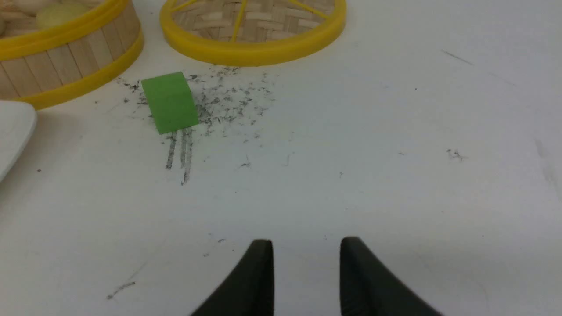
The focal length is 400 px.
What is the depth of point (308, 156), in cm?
31.1
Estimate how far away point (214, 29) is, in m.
0.424
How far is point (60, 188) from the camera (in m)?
0.294
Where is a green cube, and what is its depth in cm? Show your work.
Location: (167, 88)
Edges: (162, 75), (179, 129)
Apparent size = sqrt((179 - 162)^2 + (129 - 75)^2) = 57 px
Physical size ≈ 4.6 cm
Depth = focal length * physical size / apparent size = 400 * 4.6 / 57 = 32.3 cm
